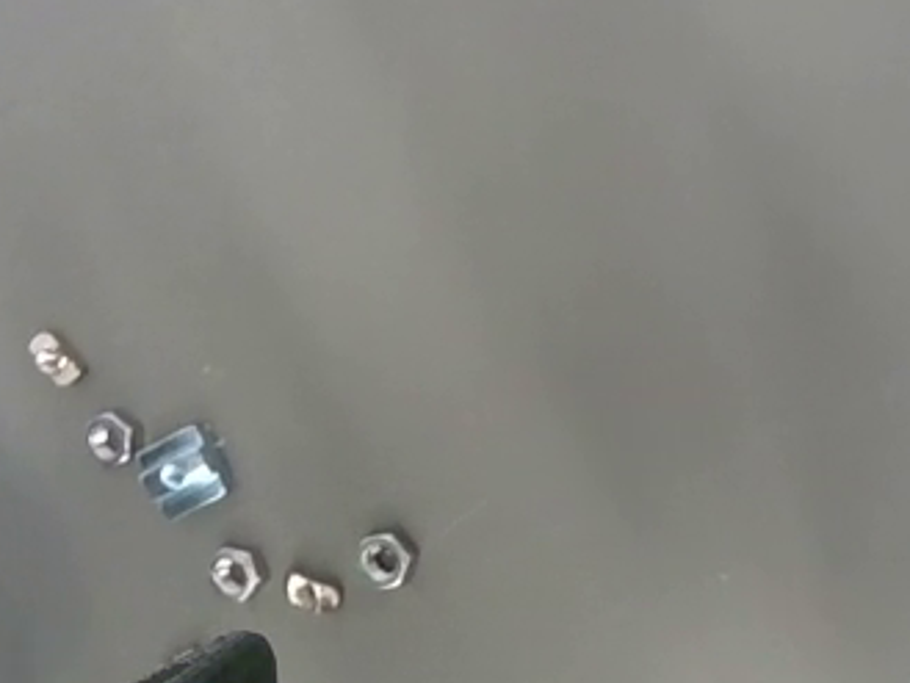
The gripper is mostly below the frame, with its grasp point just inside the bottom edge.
* **distance from fingertips to the small nut at 236,568 (cm):** 16.0
* **left or right from the fingertips to the hex nut at 112,435:** left
* **forward distance from the jaw tips along the gripper's pointing direction to the hex nut at 112,435 (cm):** 11.4
